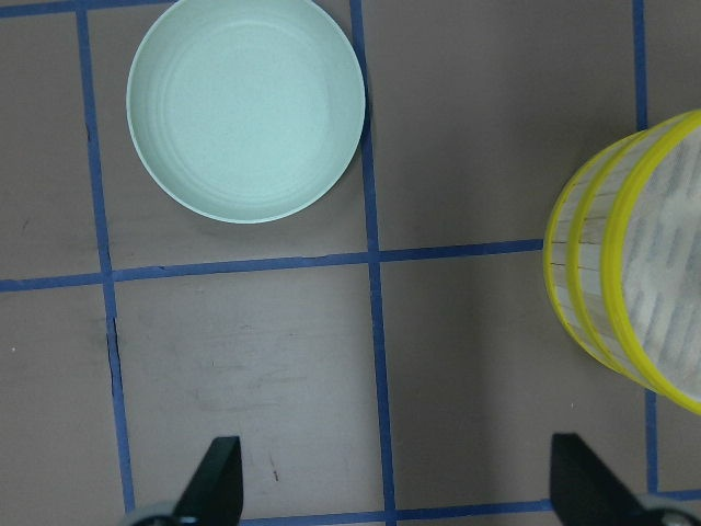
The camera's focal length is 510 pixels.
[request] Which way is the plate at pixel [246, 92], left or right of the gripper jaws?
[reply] Left.
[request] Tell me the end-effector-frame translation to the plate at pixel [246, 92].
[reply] Left 106 mm, up 177 mm, forward 304 mm.
